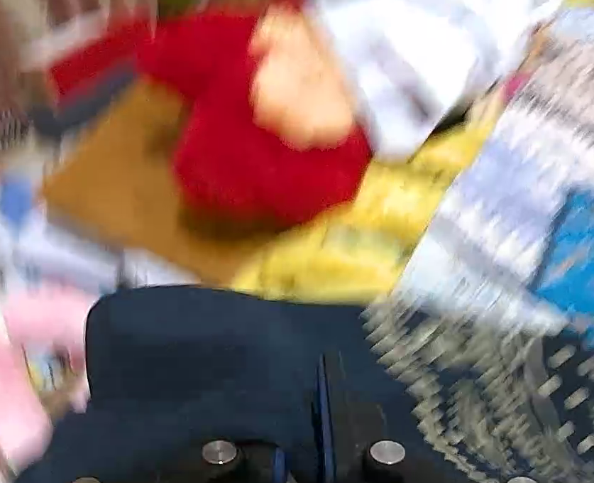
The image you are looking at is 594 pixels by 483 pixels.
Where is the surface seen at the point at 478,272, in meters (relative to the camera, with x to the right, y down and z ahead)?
(0.104, 0.017, 0.234)

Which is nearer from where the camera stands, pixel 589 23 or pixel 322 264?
pixel 322 264

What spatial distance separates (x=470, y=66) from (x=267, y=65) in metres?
0.226

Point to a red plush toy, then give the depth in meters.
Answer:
[260, 133], 0.343 meters

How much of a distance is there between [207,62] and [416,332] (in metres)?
0.291

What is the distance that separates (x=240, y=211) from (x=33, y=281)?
28.6 cm

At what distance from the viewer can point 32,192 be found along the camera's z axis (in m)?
0.543

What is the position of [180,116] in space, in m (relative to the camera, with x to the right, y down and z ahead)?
(-0.136, -0.147, 0.484)

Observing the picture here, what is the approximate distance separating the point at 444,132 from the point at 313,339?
26.1 cm

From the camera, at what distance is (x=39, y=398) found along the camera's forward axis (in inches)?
13.59

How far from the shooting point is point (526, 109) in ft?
1.199

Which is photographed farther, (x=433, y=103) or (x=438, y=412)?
(x=433, y=103)

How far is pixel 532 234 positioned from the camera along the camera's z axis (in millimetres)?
263

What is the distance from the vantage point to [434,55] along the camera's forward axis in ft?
1.380

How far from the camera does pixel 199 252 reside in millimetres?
369

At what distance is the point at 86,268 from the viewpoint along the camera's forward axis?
1.424 ft

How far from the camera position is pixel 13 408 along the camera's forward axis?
1.083ft

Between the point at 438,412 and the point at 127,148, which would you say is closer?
the point at 438,412
